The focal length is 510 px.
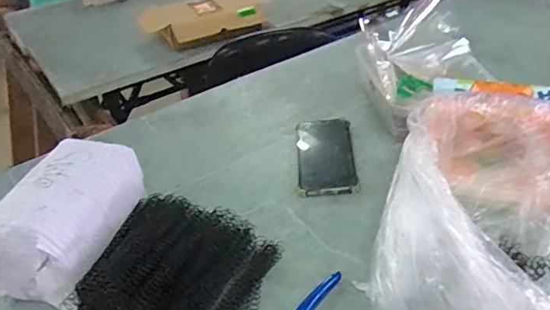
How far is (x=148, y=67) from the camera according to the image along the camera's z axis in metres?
1.460

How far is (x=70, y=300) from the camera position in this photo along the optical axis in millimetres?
509

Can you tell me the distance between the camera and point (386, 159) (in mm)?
696

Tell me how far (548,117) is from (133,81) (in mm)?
1146

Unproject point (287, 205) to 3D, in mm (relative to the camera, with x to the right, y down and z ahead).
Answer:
(16, 65, 646)

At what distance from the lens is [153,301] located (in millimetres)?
522

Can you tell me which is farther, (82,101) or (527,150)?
(82,101)

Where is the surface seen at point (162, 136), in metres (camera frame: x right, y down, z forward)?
(-0.188, -0.032, 0.839)

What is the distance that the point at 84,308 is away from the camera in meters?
0.518

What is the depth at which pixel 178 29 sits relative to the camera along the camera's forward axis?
1.521 meters

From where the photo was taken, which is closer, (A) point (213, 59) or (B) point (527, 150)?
(B) point (527, 150)

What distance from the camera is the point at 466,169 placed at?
1.960 ft

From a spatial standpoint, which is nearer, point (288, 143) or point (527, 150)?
point (527, 150)

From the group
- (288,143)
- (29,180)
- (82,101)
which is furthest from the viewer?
(82,101)

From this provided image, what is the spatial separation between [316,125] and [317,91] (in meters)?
0.153

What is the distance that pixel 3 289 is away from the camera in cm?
56.6

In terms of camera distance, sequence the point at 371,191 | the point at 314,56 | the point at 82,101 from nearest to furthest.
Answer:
the point at 371,191 < the point at 314,56 < the point at 82,101

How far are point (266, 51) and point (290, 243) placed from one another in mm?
890

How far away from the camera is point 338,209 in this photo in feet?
2.091

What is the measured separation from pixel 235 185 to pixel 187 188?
0.070 m

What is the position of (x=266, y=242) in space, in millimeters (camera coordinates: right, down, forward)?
(-10, 101, 578)

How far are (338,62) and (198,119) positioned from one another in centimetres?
33.0

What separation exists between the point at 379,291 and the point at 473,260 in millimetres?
108
